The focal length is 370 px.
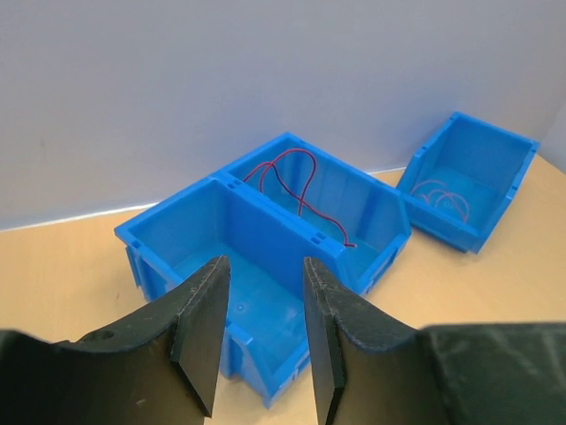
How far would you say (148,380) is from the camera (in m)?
0.060

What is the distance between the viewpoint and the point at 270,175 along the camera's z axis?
1.902 feet

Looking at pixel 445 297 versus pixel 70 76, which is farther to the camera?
pixel 445 297

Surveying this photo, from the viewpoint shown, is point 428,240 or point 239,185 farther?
point 428,240

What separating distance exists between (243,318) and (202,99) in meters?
0.299

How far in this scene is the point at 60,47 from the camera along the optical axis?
416 millimetres

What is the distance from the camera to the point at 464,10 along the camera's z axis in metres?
0.563

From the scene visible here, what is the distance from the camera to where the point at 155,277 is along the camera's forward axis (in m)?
0.412

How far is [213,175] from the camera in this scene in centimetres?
49.2

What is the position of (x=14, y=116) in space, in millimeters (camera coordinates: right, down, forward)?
(-325, -116, 447)

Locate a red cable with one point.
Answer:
(292, 179)

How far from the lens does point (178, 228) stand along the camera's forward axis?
47.7 cm

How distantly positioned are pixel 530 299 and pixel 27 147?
71.9 cm

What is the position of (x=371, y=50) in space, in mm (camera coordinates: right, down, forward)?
(130, -239, 554)

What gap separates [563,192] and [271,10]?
66.5 cm

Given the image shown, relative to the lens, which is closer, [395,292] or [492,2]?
[395,292]

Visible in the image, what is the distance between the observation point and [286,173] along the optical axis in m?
0.598

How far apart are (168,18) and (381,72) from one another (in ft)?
1.071
